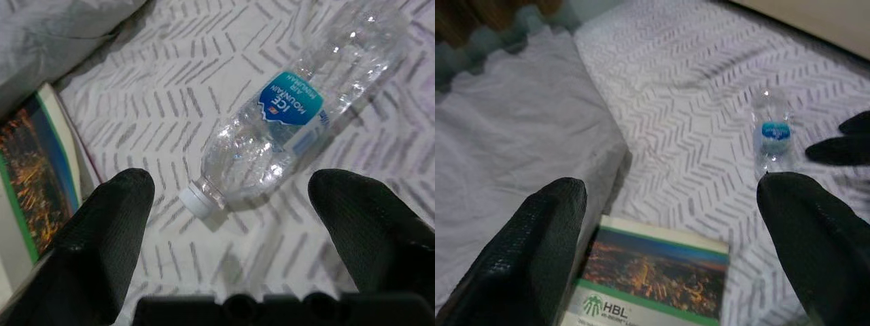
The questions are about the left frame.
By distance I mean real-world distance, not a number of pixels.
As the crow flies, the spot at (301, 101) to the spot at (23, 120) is 331mm.
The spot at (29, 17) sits 305mm from the camera.
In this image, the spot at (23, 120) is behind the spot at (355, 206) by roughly 256mm.
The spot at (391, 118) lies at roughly 211mm from the camera.
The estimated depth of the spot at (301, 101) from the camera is 187mm.
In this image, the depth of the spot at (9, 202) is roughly 306mm.
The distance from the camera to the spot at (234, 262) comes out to 217mm.
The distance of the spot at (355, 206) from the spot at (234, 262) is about 158mm.
